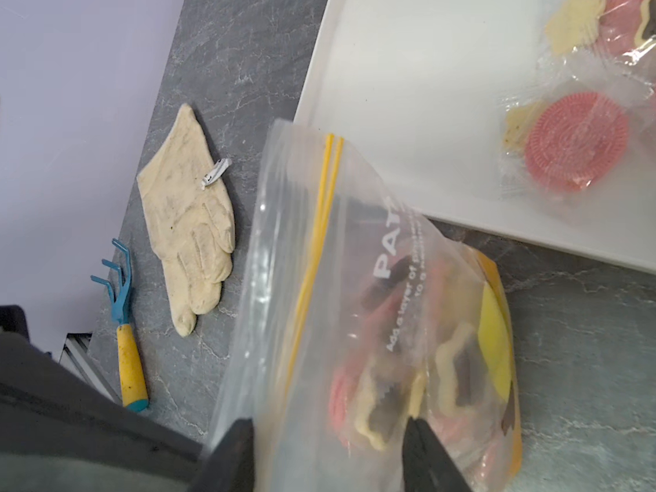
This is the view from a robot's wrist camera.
Looking at this image, which object is closer to the gripper's fingertips: the white tray at (428, 35) or the beige fabric glove at (189, 214)?
the white tray
gripper needs to avoid the yellow handle at (134, 393) — move left or right?
right
If the beige fabric glove at (189, 214) were slid to the yellow handle at (134, 393), which way would it move in the image, down or up?
down
